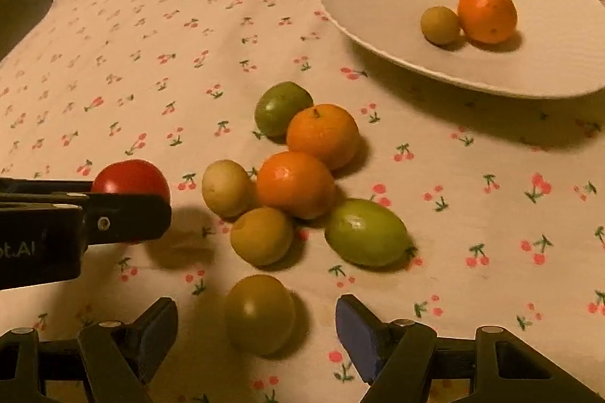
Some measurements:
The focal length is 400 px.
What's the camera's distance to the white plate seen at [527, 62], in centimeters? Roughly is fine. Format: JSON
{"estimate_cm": 20}
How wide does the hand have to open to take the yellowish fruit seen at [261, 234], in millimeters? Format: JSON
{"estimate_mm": 27}
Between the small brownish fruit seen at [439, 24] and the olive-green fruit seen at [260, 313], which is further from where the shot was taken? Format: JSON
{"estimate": "small brownish fruit"}
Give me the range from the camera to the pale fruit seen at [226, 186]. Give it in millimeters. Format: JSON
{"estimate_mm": 189}
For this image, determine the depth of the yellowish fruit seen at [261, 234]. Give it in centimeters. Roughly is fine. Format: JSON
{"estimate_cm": 17}
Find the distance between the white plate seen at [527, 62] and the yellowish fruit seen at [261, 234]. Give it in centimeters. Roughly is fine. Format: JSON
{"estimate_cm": 20}
